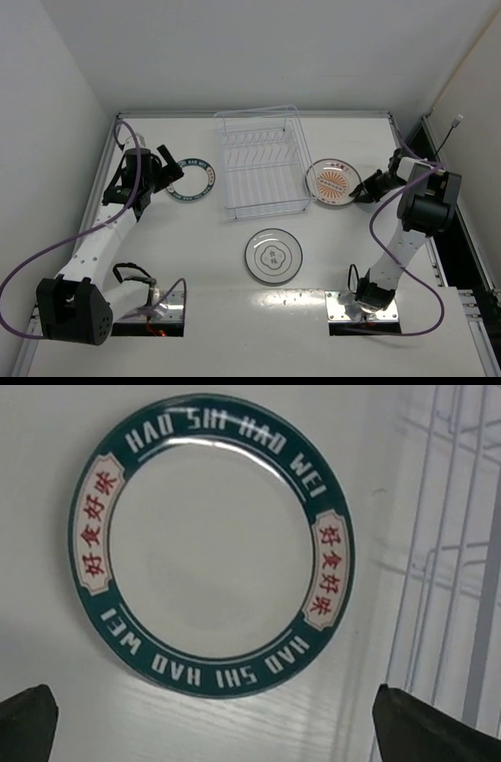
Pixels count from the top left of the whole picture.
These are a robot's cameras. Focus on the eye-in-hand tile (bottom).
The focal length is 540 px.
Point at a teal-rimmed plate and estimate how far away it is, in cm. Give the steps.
Location: (210, 549)
Edges: (210, 395), (210, 696)
Size in the image = 696 - 395 = 301 px
True size ≈ 17.9 cm
Depth = focal length × true size / size in the image = 540 × 17.9 / 301 = 32.1 cm
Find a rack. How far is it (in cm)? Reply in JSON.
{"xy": [496, 535], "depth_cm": 42.1}
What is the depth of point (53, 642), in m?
0.295
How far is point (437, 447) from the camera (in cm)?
40.0
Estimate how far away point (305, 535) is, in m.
0.353
